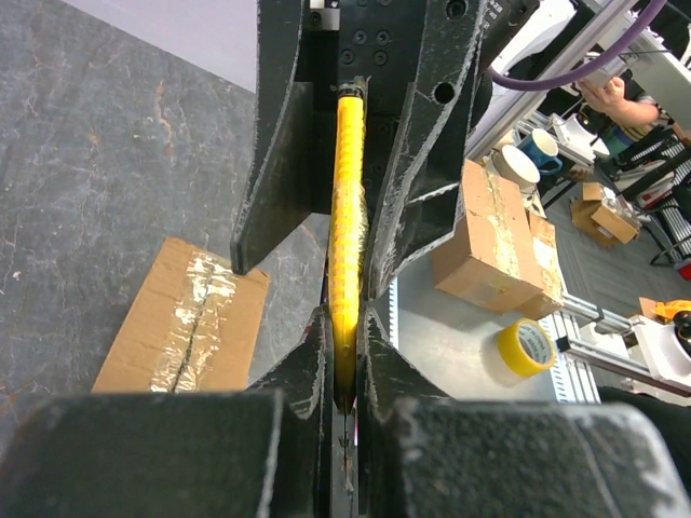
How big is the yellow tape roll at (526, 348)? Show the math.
Physical size: about 9.1 cm
Edges: (511, 326), (542, 372)
Size in pixels = sqrt((542 - 511)^2 + (372 - 326)^2) = 55 px
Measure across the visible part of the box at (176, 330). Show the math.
Physical size: about 11.1 cm
Edges: (129, 312), (251, 359)
Size in pixels = sqrt((251 - 129)^2 + (359 - 312)^2) = 131 px
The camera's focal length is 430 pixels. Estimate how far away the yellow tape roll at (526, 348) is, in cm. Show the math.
Distance = focal length * physical size / size in pixels = 430 * 9.1 / 55 = 71.1 cm
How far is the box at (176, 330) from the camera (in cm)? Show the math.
Distance = focal length * physical size / size in pixels = 430 * 11.1 / 131 = 36.4 cm
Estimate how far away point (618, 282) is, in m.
3.09
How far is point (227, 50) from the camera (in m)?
0.78
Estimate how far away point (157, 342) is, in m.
0.35
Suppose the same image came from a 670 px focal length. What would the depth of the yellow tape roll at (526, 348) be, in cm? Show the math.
Distance = focal length * physical size / size in pixels = 670 * 9.1 / 55 = 110.9 cm
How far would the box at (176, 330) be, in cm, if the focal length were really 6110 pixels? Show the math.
Distance = focal length * physical size / size in pixels = 6110 * 11.1 / 131 = 517.7 cm
